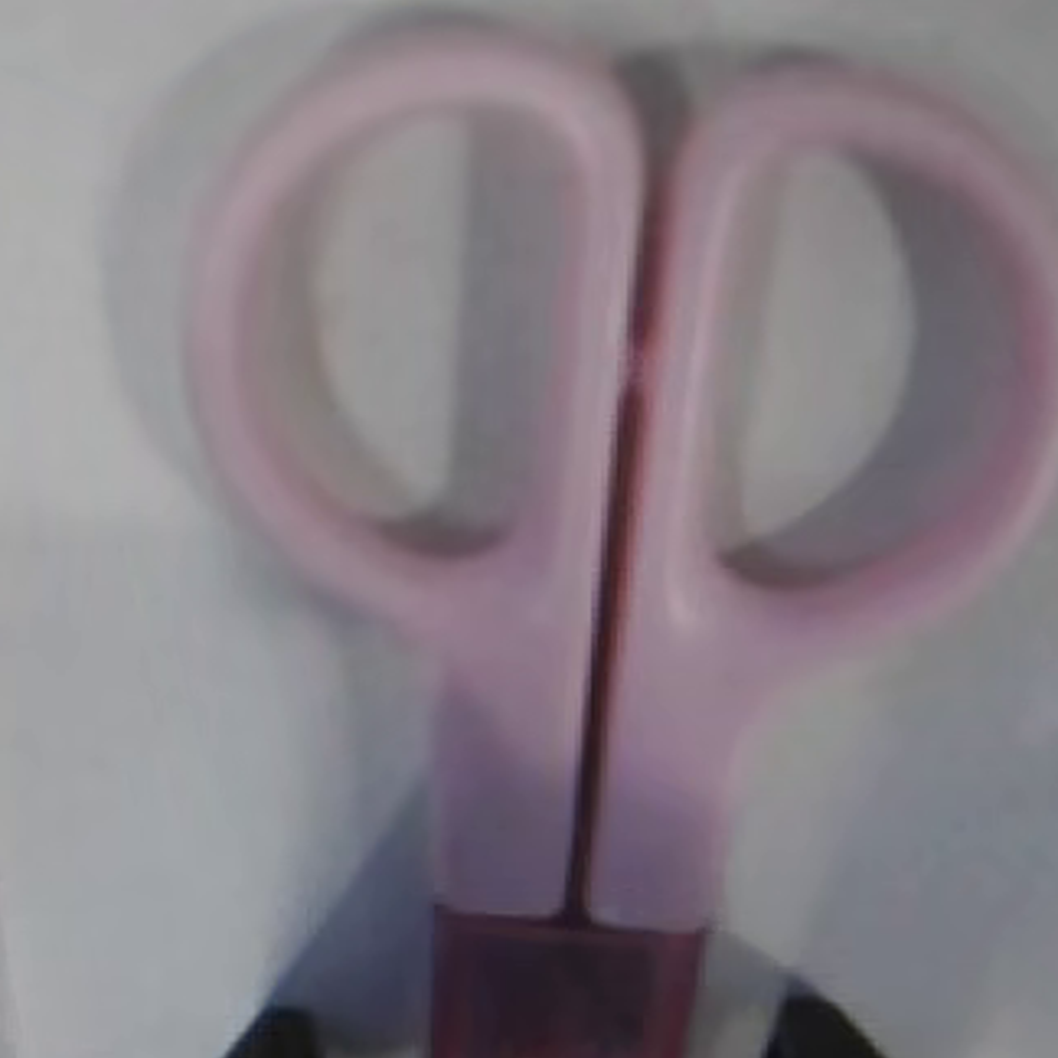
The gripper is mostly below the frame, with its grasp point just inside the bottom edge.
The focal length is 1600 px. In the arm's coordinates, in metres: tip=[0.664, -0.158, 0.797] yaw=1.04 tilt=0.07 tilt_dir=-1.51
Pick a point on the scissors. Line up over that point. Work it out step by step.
Scissors: at (576, 971)
Spot straight below the gripper: (530, 1052)
Error right in the image ≈ 0.004 m
Error up in the image ≈ 0.014 m
Image right, in the arm's axes = (cos(yaw), sin(yaw)) = (cos(1.04), sin(1.04)) = (0.506, 0.862)
Image up, in the arm's axes = (-sin(yaw), cos(yaw)) = (-0.862, 0.506)
Move = error right * image right + error up * image up = 0.004 * (0.506, 0.862) + 0.014 * (-0.862, 0.506) = (-0.010, 0.011) m
New position = tip + move = (0.664, -0.158) + (-0.010, 0.011) = (0.654, -0.147) m
Distance to move = sqrt((-0.010)^2 + 0.011^2) = 0.015 m
Lined up before moving (within 0.02 m)? 0.015 < 0.02, so yes
